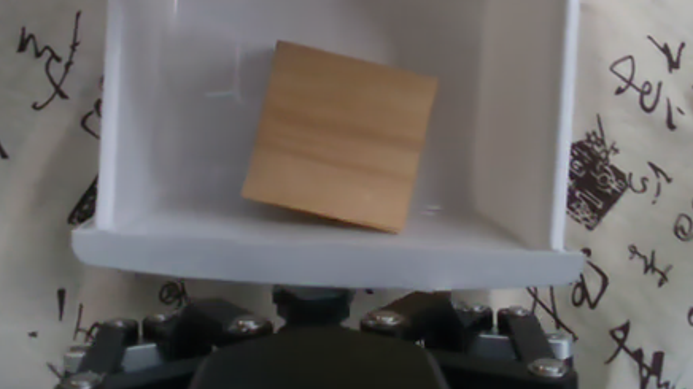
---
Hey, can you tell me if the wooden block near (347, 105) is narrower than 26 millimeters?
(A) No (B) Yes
(A)
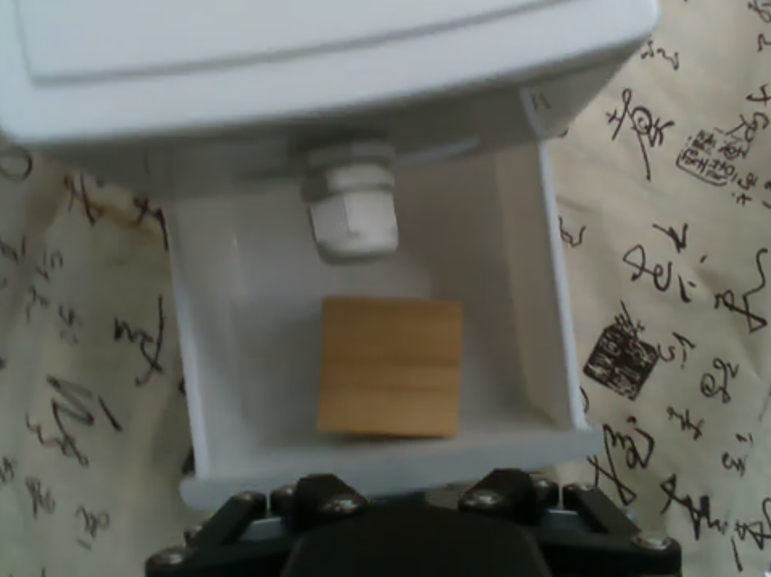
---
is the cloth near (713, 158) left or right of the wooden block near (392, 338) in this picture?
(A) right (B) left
(A)
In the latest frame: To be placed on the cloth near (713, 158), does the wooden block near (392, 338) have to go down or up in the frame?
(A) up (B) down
(A)
